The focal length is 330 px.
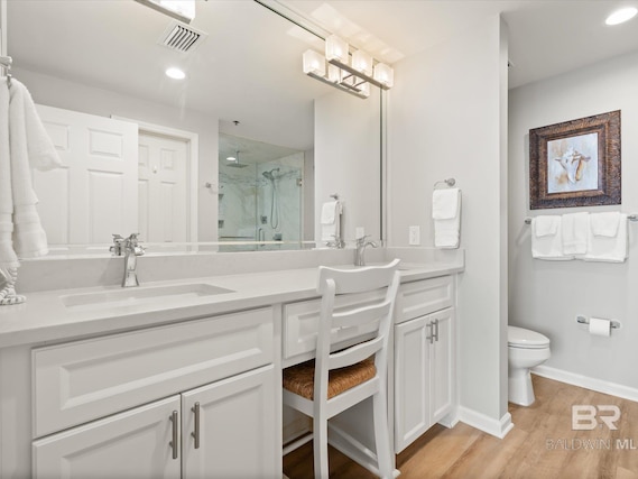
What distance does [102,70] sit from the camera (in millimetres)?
1317

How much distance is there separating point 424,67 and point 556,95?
1145mm

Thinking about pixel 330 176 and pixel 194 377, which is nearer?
pixel 194 377

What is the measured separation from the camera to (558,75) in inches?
98.2

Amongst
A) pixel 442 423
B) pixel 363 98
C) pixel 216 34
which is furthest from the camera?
pixel 363 98

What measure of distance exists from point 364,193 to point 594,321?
182 cm

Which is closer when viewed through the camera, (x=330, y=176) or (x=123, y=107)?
(x=123, y=107)

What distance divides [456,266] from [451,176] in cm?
56

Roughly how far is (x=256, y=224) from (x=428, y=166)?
1213 millimetres

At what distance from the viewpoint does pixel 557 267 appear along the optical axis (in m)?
2.51

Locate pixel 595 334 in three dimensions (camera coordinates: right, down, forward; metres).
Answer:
(1.95, 0.67, 2.31)

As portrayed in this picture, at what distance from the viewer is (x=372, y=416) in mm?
1463

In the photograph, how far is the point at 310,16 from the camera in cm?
185

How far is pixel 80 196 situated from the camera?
1.25m

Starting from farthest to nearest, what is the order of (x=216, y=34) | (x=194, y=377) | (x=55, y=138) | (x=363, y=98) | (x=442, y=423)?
(x=363, y=98) > (x=442, y=423) > (x=216, y=34) > (x=55, y=138) > (x=194, y=377)

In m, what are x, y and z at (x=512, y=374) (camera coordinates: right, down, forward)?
(1.27, 0.88, 2.17)

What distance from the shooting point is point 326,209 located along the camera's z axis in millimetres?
2122

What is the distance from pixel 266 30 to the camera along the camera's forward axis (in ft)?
5.80

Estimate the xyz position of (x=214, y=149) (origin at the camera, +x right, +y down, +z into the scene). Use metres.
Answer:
(-0.49, -0.42, 1.59)

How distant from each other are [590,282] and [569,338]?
0.45 m

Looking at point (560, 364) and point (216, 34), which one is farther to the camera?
point (560, 364)

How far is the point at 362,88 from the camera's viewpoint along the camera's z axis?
227 centimetres

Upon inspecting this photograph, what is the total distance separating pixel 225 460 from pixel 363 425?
77 centimetres
